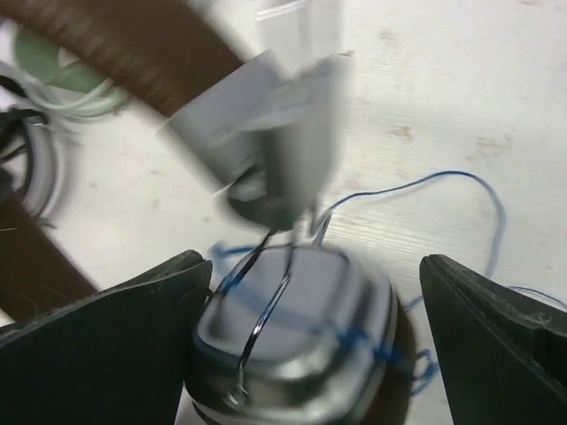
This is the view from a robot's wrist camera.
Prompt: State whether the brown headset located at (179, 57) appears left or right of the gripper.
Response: left

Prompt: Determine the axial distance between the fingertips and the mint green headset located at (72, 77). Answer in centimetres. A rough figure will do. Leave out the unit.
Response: 26

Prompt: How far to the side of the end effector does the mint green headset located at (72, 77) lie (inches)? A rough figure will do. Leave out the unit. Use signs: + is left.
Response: 10

